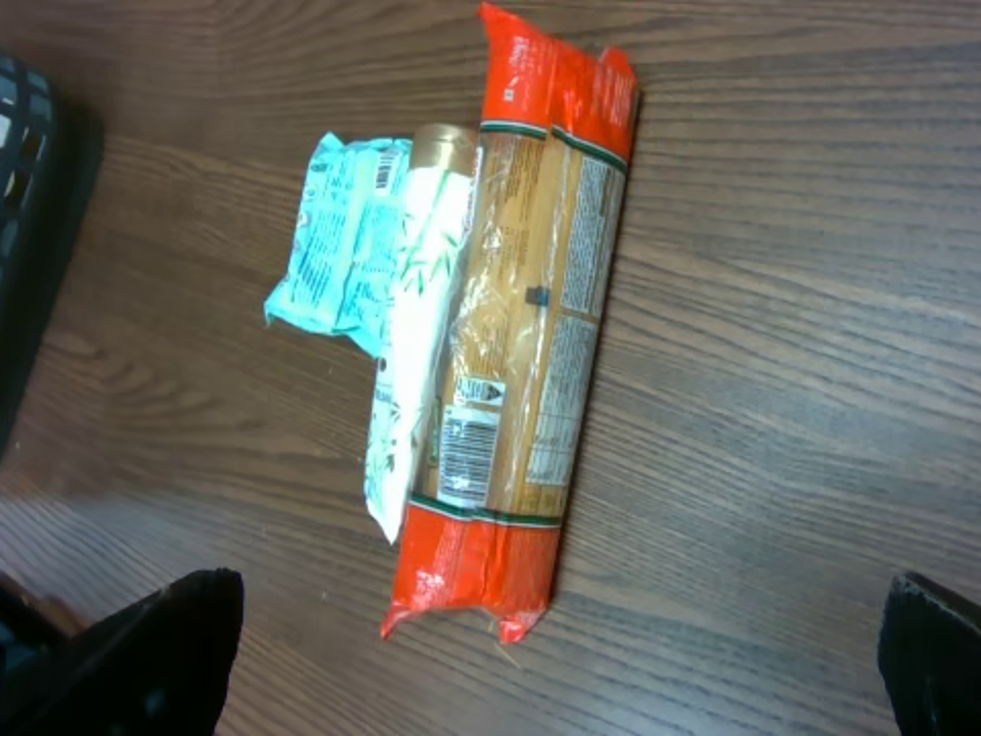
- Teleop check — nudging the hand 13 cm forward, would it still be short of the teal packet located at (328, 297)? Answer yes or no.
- yes
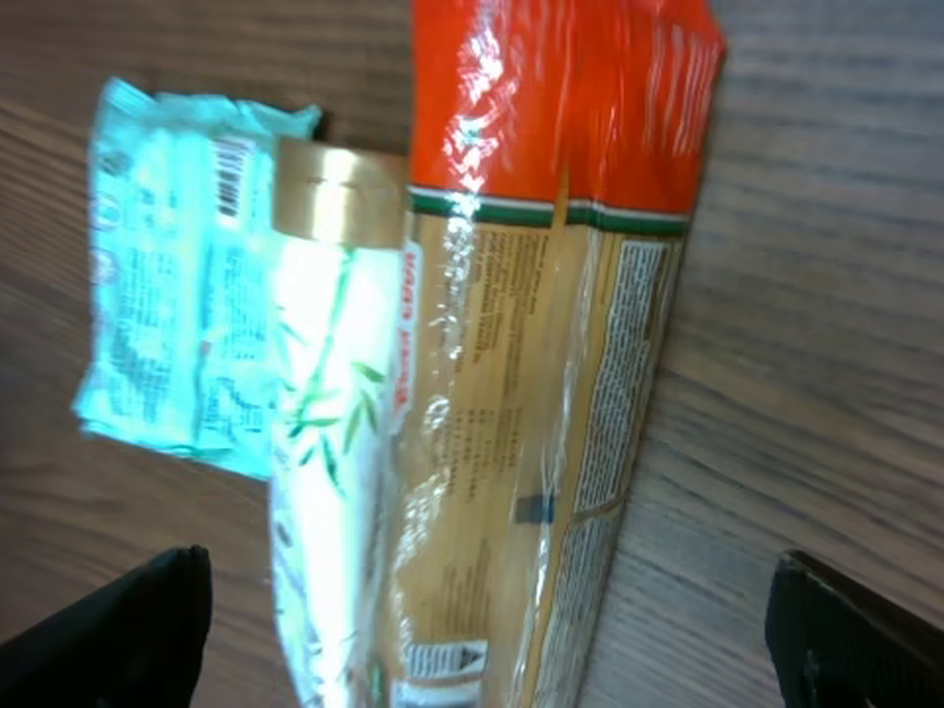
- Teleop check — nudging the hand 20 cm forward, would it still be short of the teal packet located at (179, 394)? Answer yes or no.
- no
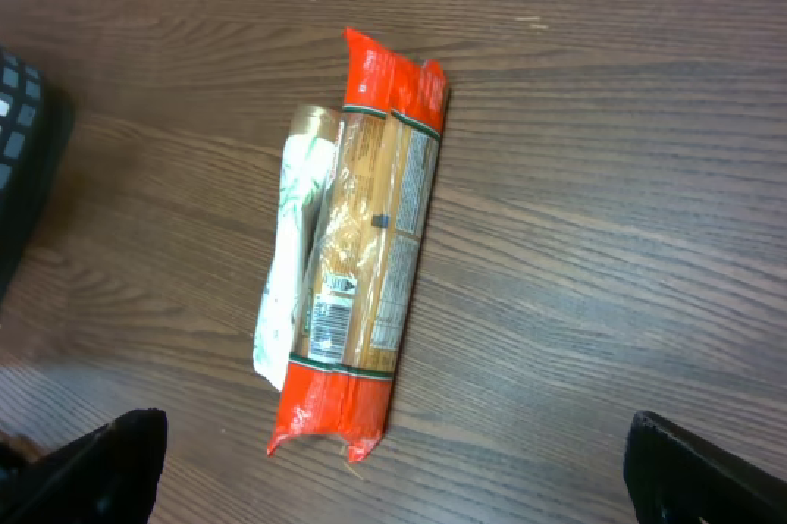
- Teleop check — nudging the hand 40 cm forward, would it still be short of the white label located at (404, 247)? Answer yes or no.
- no
